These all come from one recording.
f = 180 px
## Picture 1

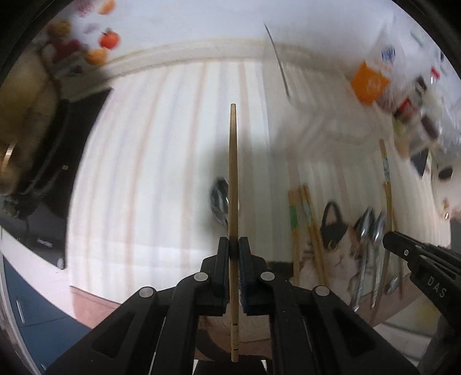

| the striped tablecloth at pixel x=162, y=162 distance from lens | 9.7 in |
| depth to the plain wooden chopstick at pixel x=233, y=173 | 5.2 in |
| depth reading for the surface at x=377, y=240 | 8.3 in |
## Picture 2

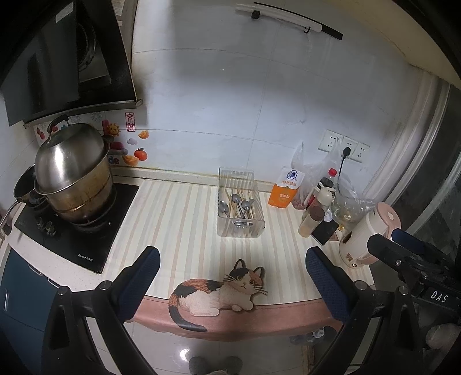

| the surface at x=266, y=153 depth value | 25.7 in |
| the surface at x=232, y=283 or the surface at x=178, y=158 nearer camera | the surface at x=232, y=283 |
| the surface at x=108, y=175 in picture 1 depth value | 9.5 in |
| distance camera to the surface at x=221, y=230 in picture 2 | 21.9 in |
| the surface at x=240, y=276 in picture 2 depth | 19.2 in |
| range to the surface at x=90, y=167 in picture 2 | 14.7 in |
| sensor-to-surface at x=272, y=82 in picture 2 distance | 18.1 in |
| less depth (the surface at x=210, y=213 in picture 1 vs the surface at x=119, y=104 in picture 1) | the surface at x=210, y=213 in picture 1 |
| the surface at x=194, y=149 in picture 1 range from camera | 9.9 in |
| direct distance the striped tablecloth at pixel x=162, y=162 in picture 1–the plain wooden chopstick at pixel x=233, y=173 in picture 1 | 6.3 in |
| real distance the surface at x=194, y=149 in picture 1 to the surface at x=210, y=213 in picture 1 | 3.9 in |
